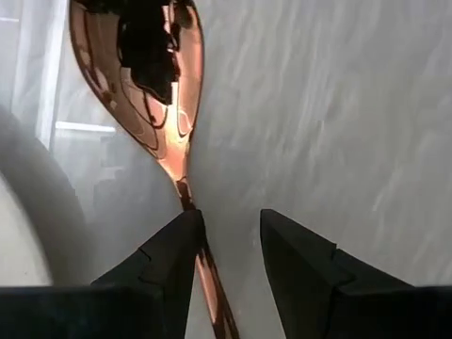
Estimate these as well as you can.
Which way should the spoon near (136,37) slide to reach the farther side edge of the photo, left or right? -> right
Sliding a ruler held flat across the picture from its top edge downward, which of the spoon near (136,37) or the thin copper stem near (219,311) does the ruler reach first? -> the spoon
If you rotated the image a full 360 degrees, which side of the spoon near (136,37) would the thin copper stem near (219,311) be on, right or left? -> right
